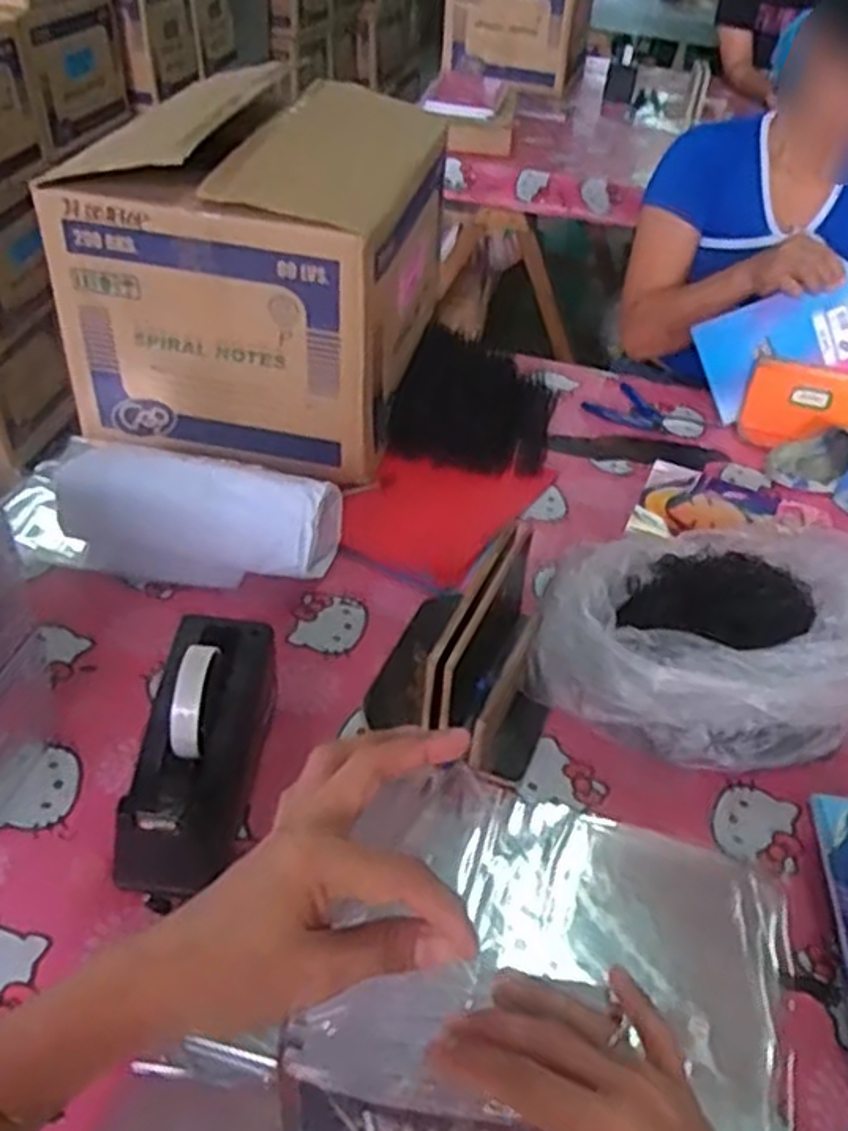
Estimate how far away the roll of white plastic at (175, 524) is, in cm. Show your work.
Endpoints: (6, 505), (334, 559)
True size ~ 32.8 cm
Size in the image = sqrt((334 - 6)**2 + (559 - 505)**2) = 332 px
Focal length ~ 940 px
Distance from the camera = focal length * true size / size in the image = 940 * 32.8 / 332 = 92.9 cm
